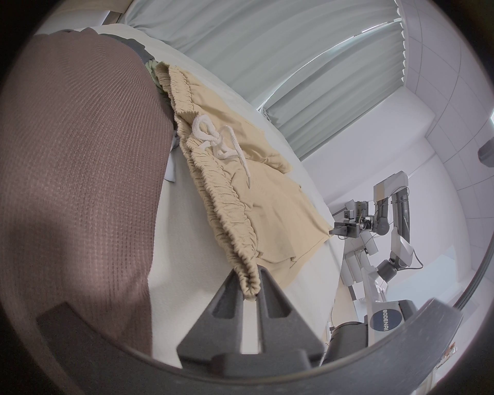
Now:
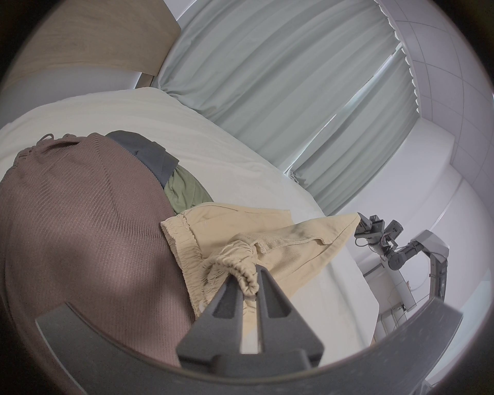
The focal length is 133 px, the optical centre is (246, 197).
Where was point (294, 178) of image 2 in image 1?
[267, 116]
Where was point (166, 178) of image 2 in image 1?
[146, 60]
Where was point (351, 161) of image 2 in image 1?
[326, 107]
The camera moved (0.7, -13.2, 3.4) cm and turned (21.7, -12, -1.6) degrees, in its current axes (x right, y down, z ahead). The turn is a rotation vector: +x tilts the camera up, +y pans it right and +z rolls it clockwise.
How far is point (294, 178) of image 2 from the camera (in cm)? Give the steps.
Match in image 1: (267, 116)
Lens distortion: too large to triangulate
Depth ≈ 147.9 cm
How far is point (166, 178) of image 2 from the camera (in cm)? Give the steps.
Match in image 1: (146, 60)
Lens distortion: too large to triangulate
Depth ≈ 18.8 cm
